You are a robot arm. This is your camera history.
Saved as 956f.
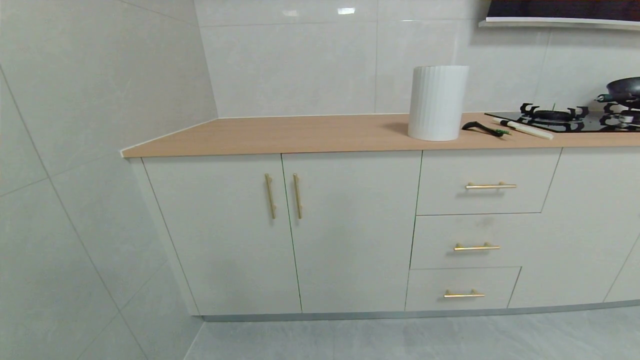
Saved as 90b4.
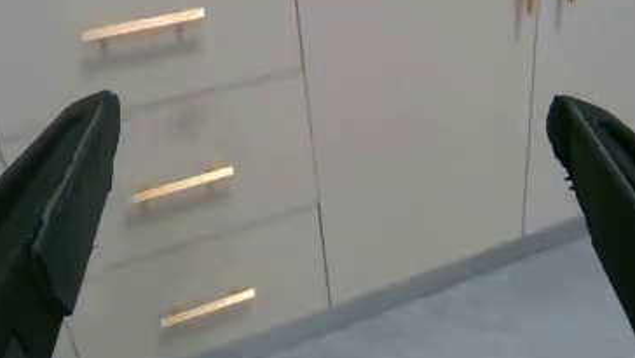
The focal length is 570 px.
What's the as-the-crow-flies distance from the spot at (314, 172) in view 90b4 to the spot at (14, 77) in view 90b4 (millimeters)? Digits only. 455
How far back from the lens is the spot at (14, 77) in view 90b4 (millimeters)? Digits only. 666
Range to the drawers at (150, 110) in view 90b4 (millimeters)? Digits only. 756
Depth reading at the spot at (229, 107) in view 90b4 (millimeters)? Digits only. 803
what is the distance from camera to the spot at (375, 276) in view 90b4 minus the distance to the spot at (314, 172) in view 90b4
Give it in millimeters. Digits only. 168
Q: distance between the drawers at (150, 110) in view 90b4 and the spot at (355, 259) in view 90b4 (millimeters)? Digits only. 472
